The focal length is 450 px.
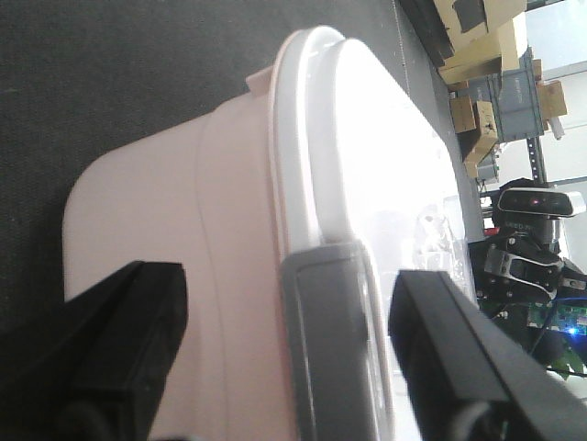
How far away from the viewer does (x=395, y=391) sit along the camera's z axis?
130 mm

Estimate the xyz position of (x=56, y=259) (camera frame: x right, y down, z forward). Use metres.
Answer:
(-0.109, 0.028, 0.219)

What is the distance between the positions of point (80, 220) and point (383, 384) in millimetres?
149

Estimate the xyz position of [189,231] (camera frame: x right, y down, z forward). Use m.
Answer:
(-0.034, 0.011, 0.164)

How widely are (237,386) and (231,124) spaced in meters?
0.09

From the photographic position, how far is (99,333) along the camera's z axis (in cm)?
8.7

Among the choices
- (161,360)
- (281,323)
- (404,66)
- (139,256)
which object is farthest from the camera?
(404,66)

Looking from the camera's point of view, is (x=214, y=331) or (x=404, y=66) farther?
(x=404, y=66)

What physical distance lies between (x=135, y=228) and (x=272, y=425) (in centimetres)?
9.1

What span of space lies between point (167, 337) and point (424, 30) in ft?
4.69

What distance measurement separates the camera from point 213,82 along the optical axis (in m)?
0.37

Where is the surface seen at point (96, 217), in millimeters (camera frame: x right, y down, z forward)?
(-80, 7, 196)

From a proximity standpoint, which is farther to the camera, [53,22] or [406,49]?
[406,49]

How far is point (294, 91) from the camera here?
0.14 metres

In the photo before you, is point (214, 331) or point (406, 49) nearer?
point (214, 331)

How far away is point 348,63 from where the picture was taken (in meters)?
0.15

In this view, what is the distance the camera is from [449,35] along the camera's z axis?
1417 mm

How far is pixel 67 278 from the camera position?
7.99 inches

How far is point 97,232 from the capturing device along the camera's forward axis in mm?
194

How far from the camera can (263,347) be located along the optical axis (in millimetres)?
139

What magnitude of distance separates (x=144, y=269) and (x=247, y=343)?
0.05 m

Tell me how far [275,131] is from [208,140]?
0.126ft

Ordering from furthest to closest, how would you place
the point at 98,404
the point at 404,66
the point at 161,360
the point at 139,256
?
the point at 404,66 > the point at 139,256 > the point at 161,360 > the point at 98,404
